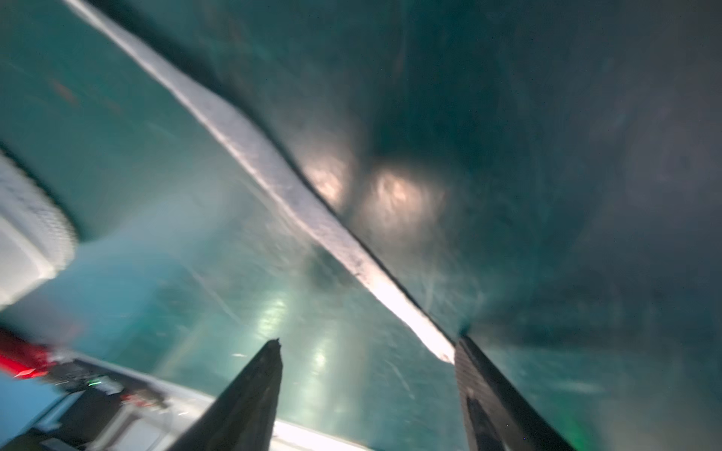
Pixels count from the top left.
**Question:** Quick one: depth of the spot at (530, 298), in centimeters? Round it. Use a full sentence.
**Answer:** Looking through the camera, the spot at (530, 298) is about 7 cm away.

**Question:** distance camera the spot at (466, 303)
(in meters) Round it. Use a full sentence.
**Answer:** The estimated depth of the spot at (466, 303) from the camera is 0.08 m.

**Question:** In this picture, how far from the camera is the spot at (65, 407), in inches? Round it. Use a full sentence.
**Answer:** The z-distance from the camera to the spot at (65, 407) is 14 in.

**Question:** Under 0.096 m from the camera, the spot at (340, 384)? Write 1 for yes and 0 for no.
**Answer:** 0

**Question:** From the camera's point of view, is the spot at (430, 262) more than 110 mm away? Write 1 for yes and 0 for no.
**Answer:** 0

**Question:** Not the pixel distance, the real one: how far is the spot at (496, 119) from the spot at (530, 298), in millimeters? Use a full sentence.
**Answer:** The direct distance between the spot at (496, 119) and the spot at (530, 298) works out to 52 mm.

